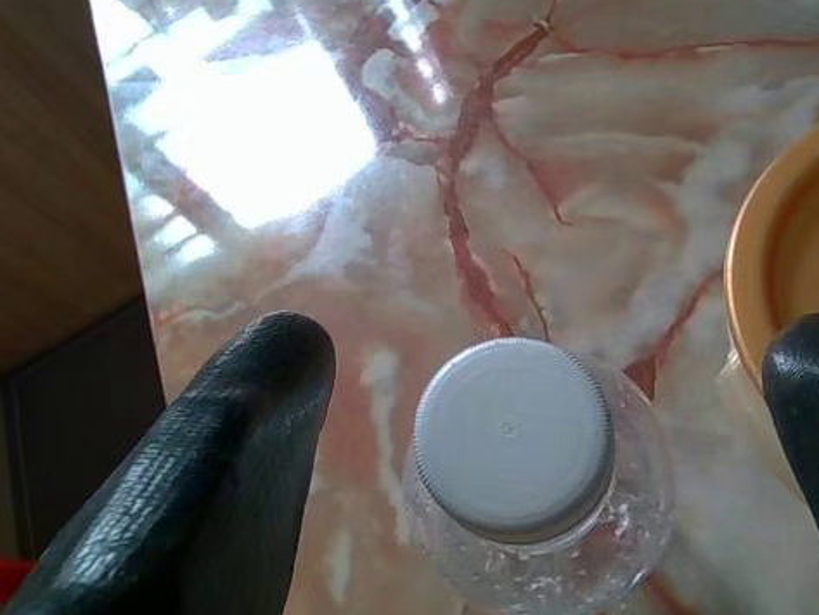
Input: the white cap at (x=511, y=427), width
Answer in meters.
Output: 0.027 metres
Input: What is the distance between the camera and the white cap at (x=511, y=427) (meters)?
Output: 0.097 metres
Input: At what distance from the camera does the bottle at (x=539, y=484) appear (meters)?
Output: 0.093 metres
